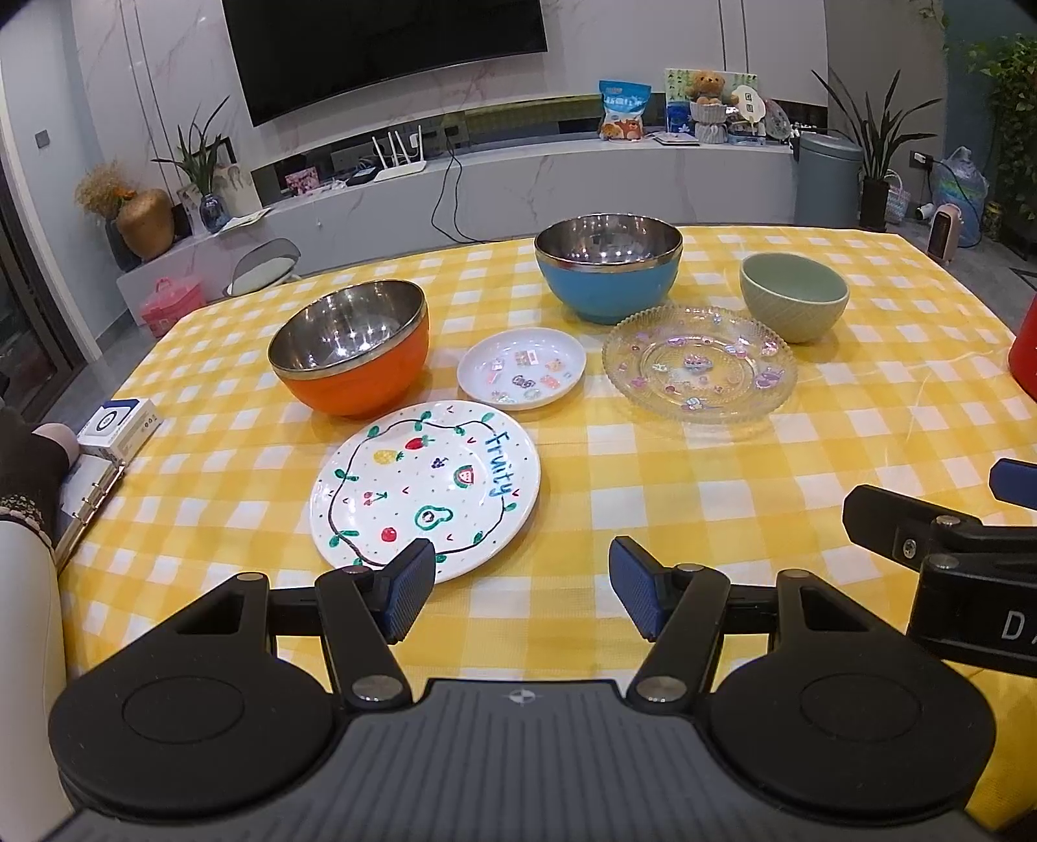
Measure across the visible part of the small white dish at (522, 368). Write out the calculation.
Actual size ≈ 9.9 cm
Opposite edges: (456, 379), (585, 359)
Apparent size = √((585 - 456)² + (379 - 359)²) = 131 px
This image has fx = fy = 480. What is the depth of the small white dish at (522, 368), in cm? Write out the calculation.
Distance from the camera = focal length · actual size / apparent size = 480 · 9.9 / 131 = 36.3 cm
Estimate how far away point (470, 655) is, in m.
0.216
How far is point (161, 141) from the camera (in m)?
1.489
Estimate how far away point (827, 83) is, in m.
1.302
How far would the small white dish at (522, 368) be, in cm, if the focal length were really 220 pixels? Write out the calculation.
Distance from the camera = focal length · actual size / apparent size = 220 · 9.9 / 131 = 16.6 cm
